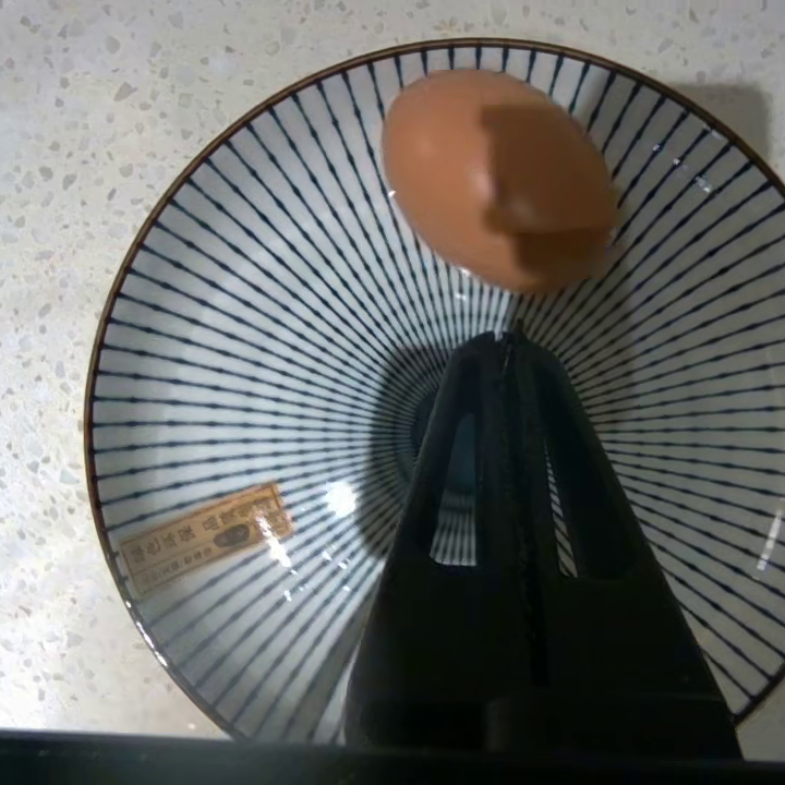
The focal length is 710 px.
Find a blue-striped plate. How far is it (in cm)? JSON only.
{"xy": [224, 381], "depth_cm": 18.1}
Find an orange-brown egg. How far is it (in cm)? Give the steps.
Pixel: (495, 181)
Edges: (385, 117), (611, 239)
Apparent size = sqrt((611 - 385)^2 + (239 - 117)^2) = 257 px
True size: about 5.8 cm
Distance = focal length * true size / apparent size = 710 * 5.8 / 257 = 16.0 cm
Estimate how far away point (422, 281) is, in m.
0.18
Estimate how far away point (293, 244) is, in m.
0.18
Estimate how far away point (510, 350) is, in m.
0.12
